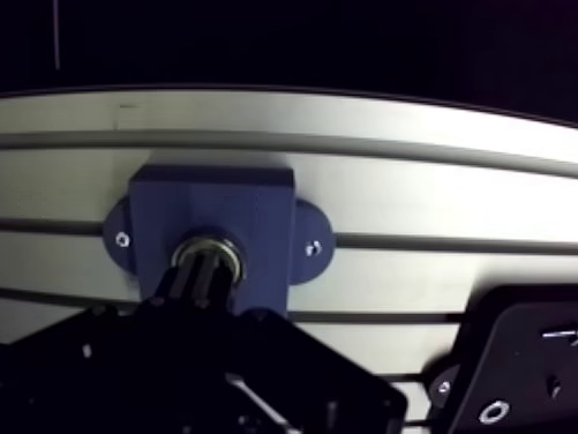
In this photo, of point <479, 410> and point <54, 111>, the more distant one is point <479, 410>.
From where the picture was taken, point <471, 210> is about 8.8 inches away.
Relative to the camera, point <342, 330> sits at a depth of 10.0 inches.
